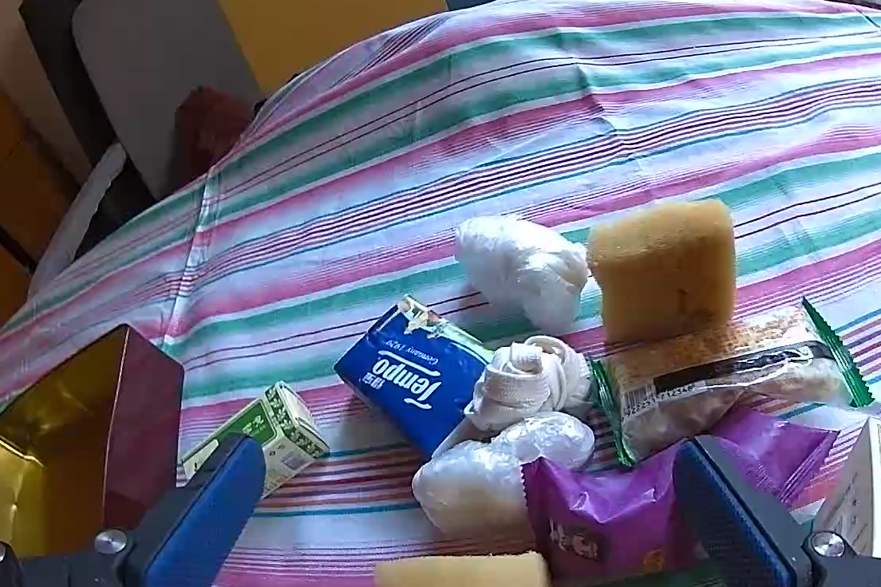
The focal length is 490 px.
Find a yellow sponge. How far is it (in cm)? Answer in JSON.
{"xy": [664, 265], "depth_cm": 16.9}
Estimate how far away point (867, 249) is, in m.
0.197
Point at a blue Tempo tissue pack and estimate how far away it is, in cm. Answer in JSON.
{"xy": [416, 366], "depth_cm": 21.0}
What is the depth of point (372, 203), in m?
0.334
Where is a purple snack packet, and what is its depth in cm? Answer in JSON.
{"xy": [598, 524], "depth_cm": 13.6}
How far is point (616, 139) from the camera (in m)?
0.299
